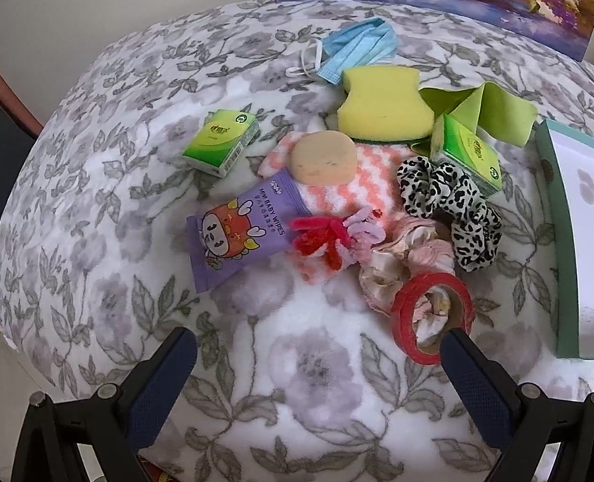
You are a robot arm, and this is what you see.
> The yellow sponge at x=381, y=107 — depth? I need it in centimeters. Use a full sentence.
Relative to the camera, the yellow sponge at x=381, y=107 sits at a depth of 20.1 centimeters.
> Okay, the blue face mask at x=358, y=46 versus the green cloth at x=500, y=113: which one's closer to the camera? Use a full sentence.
In this photo, of the blue face mask at x=358, y=46 and the green cloth at x=500, y=113, the one closer to the camera is the green cloth.
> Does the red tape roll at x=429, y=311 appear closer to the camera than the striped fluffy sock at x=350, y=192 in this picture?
yes
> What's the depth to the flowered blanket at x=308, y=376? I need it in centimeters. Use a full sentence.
Seen from the camera, the flowered blanket at x=308, y=376 lies at a depth of 18.2 centimeters.
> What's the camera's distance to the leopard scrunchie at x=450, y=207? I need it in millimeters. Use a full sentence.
In this image, the depth of the leopard scrunchie at x=450, y=207 is roughly 165 millimeters.
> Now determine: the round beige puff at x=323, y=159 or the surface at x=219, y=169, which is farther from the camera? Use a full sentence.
Of the round beige puff at x=323, y=159 and the surface at x=219, y=169, the more remote from the camera is the surface at x=219, y=169.
